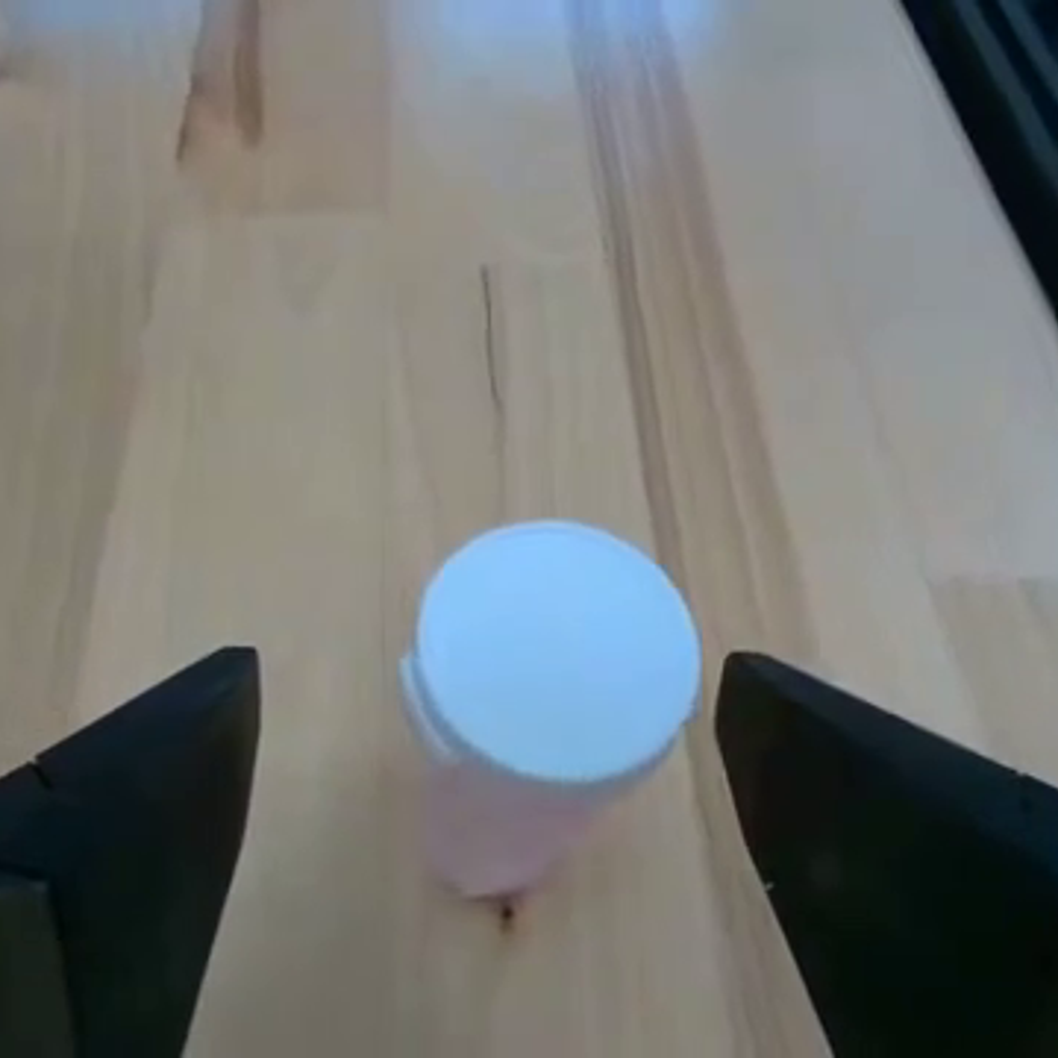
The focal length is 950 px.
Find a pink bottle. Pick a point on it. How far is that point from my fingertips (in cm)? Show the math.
Where the fingertips would meet: at (493, 703), depth ≈ 11.0 cm
Pink bottle: at (556, 662), depth ≈ 8.8 cm
Forward = object depth − fingertip depth = 8.8 − 11.0 = -2.2 cm
Right of the fingertips ≈ 0.4 cm
Down from the fingertips ≈ -0.7 cm
Straight-line distance = √(forward² + right² + down²) = √((-2.2)² + 0.4² + (-0.7)²) = 2.3 cm
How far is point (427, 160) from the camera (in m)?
0.218
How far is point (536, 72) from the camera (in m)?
0.237
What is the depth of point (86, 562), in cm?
16.0
